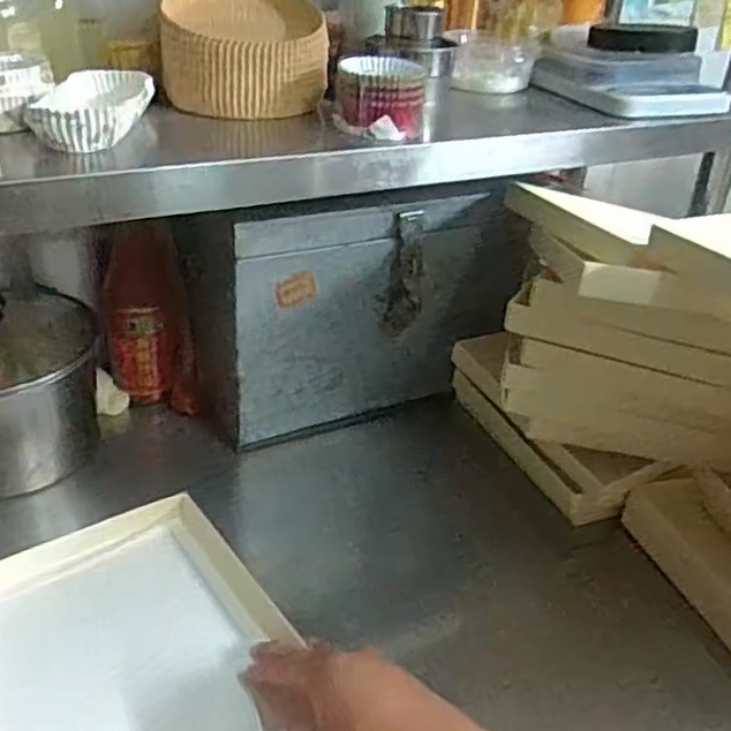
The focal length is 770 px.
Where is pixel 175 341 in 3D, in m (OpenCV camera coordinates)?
(-0.205, -0.026, 0.825)

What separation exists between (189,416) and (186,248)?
186 mm

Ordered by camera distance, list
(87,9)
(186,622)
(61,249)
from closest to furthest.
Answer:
1. (186,622)
2. (87,9)
3. (61,249)

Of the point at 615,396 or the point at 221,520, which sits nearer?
the point at 615,396

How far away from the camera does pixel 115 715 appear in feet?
1.764

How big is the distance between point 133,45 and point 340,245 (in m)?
0.277

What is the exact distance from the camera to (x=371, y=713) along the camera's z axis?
0.458 metres

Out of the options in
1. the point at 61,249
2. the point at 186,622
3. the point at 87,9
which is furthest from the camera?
the point at 61,249

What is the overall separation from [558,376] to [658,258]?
14.3cm

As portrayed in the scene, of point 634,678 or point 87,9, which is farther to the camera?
point 87,9

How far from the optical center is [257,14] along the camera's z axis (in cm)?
69.3

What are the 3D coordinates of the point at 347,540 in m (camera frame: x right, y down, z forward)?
(-0.019, 0.183, 0.820)

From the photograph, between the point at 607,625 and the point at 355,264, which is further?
the point at 355,264

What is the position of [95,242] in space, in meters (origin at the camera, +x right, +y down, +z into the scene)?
(-0.274, -0.124, 0.767)

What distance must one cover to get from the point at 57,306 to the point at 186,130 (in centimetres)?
22.7

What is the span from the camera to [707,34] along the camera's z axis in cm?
108.8

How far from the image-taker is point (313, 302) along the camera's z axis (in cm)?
73.4

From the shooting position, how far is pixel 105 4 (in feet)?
2.245

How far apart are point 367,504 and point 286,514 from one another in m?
0.087

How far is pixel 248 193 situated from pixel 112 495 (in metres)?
0.395

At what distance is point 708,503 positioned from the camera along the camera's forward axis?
2.219 ft

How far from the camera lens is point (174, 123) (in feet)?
2.395

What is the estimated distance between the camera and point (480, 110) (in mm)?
841
